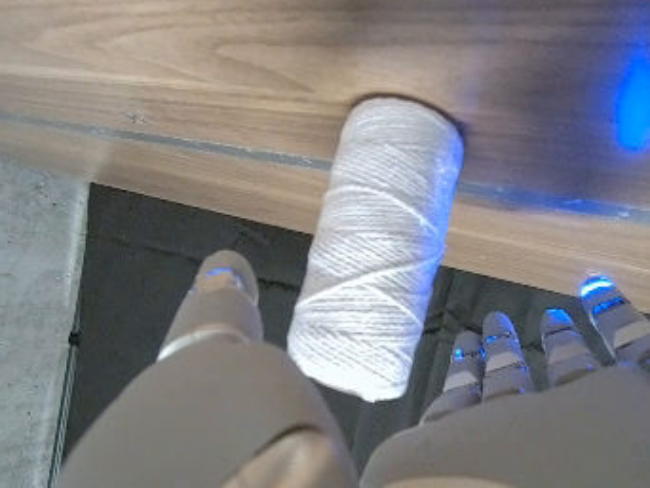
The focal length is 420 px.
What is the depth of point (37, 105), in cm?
31.4
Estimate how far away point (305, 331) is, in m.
0.150
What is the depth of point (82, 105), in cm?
28.1
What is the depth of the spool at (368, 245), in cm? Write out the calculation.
Actual span ~ 4.7 cm
Edges: (316, 232), (439, 264)
Apparent span = sqrt((439 - 316)**2 + (264 - 232)**2) = 127 px
Distance from the camera = focal length * actual span / apparent span = 420 * 4.7 / 127 = 15.5 cm
